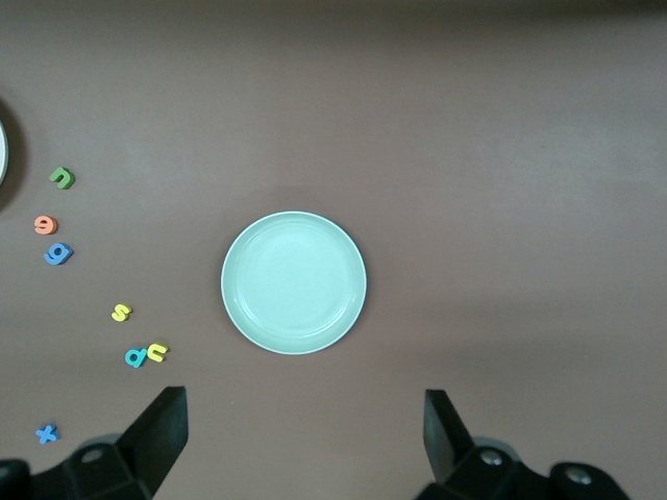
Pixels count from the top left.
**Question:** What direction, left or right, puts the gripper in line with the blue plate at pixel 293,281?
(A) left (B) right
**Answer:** (A)

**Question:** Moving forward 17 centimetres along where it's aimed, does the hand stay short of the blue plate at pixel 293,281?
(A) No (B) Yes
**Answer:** (B)

